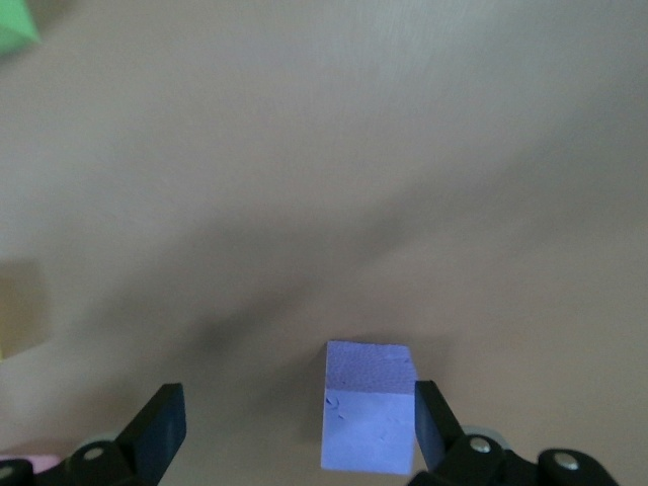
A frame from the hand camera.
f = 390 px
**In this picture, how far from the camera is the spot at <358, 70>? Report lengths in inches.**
Estimated at 9.5 inches.

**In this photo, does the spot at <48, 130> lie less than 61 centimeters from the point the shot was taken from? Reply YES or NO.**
YES

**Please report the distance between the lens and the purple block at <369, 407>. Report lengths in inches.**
Depth: 9.0 inches.

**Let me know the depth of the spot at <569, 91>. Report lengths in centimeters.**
Close to 24.2 centimeters.

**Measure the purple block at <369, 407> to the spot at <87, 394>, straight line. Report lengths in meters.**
Just about 0.232 meters.

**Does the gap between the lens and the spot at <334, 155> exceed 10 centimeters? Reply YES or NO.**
YES

